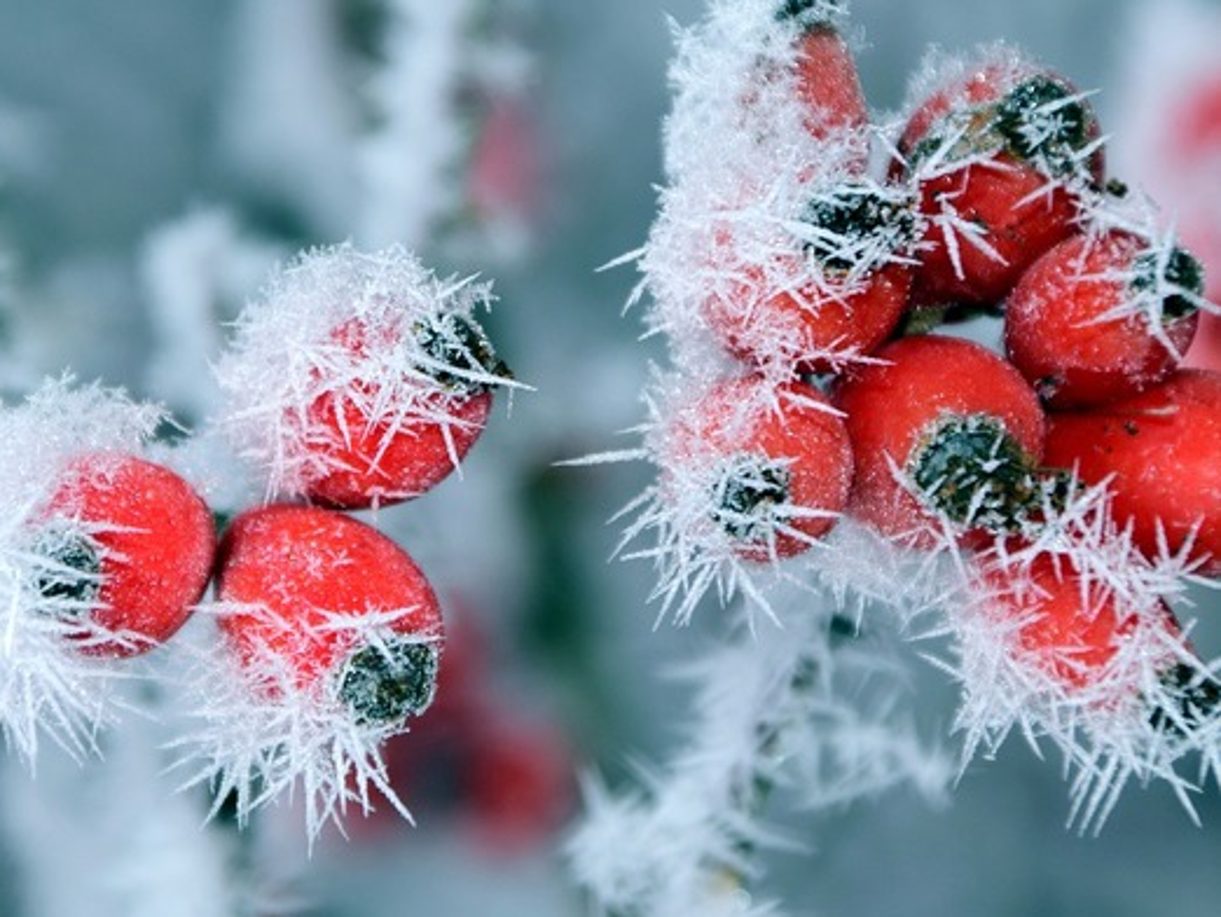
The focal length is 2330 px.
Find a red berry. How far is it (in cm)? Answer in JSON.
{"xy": [997, 176], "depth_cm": 13.2}
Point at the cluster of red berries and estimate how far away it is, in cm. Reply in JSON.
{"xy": [946, 394], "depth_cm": 12.7}
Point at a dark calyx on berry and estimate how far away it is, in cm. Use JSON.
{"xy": [974, 473], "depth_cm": 12.3}
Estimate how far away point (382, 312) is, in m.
0.13
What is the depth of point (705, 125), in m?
0.13
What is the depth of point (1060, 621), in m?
0.13
